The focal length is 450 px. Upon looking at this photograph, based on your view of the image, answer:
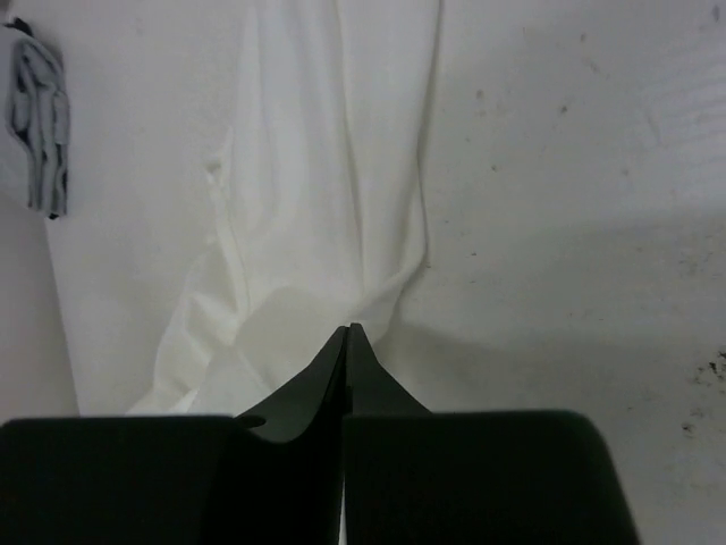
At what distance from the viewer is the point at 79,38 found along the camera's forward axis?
39.0 cm

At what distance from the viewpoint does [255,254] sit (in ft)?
0.74

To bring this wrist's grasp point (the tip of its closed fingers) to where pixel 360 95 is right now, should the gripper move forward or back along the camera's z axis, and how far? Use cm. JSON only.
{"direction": "forward", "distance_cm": 2.1}

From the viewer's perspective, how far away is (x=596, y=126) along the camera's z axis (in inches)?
4.56

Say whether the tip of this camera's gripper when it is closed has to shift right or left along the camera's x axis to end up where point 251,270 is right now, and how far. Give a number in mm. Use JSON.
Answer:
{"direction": "left", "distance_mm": 53}

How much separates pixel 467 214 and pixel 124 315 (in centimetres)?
37.6

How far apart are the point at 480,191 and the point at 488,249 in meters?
0.02

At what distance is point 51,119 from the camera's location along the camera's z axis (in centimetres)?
44.7

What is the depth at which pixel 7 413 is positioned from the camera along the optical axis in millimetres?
625

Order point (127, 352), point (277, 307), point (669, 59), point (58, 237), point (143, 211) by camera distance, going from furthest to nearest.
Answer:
point (58, 237)
point (127, 352)
point (143, 211)
point (277, 307)
point (669, 59)

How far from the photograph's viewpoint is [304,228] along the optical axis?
19.8 cm

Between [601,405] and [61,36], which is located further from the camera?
[61,36]

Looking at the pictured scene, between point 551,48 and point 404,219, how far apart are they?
2.75 inches

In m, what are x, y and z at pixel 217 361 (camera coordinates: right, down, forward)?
(-0.084, 0.049, 0.255)

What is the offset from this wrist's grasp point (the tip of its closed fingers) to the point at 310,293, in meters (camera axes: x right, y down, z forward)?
(-0.019, -0.012, 0.051)

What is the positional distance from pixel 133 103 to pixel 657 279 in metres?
0.35

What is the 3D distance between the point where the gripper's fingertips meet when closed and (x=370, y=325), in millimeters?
29

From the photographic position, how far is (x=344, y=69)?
17.4 centimetres

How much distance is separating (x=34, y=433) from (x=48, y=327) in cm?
77.6

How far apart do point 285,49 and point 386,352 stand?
13.7 centimetres

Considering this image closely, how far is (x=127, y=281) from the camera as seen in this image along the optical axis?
394mm

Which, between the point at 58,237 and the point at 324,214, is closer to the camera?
the point at 324,214

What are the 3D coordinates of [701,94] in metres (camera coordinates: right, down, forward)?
(0.076, -0.041, 0.100)

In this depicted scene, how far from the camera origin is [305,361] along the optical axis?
8.09 inches

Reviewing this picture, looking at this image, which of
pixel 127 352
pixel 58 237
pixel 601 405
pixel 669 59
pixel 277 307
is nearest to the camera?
pixel 669 59

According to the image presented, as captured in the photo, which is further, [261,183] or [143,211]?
[143,211]

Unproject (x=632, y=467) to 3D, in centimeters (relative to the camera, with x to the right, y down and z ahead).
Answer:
(7.4, 5.2, 12.1)
